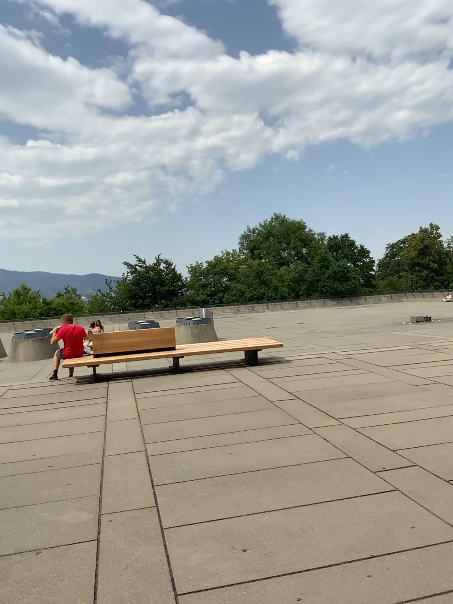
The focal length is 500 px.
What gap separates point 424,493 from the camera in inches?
136

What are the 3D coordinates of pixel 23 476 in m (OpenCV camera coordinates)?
(-1.71, 1.48, 4.22)

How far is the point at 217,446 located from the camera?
4746mm

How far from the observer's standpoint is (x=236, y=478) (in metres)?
3.93

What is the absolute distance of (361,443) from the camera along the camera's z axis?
455 centimetres

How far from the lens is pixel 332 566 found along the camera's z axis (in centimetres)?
267

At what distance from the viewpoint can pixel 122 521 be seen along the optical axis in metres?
3.34

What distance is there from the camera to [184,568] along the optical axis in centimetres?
274

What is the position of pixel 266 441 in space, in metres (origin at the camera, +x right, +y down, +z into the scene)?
(0.37, 1.35, 4.80)

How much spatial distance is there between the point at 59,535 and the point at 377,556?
6.37 ft

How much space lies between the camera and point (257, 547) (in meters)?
2.90

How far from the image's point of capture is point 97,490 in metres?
3.87

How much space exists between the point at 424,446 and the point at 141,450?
2564 mm

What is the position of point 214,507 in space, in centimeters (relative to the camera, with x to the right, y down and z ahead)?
(-9, 142, 345)
